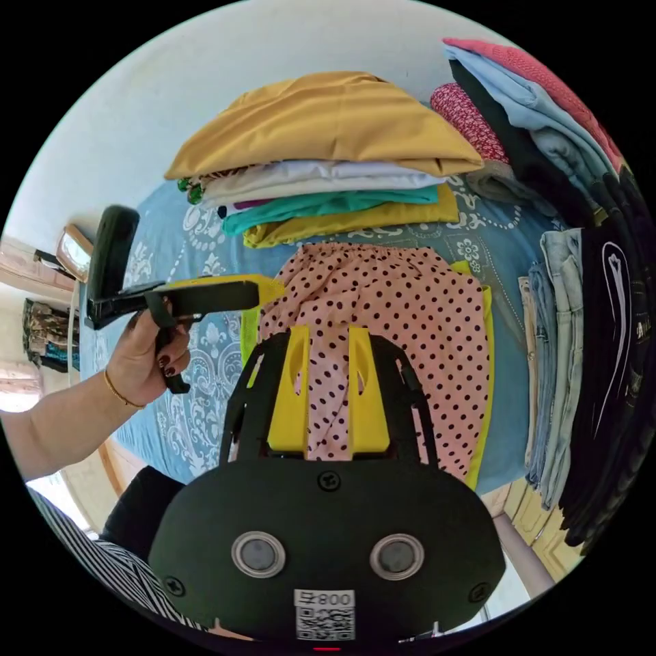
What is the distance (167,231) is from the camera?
404 millimetres

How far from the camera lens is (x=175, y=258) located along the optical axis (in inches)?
15.00

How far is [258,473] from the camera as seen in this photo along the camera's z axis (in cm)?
4.5

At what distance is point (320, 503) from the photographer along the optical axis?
0.04 m

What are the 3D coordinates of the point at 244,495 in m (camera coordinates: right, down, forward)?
(-0.023, 0.045, 0.039)

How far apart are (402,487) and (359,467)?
14 mm

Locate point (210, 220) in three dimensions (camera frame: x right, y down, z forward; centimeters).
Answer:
(-28.2, -27.2, 36.6)

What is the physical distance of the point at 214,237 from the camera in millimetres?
353

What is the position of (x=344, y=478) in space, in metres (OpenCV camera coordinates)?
(0.005, 0.040, 0.045)

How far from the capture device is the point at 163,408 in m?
0.33

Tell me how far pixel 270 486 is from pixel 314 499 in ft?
0.04

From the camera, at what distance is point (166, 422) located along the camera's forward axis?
0.33 metres

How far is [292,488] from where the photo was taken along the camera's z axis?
0.04m

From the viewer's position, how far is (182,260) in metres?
0.38
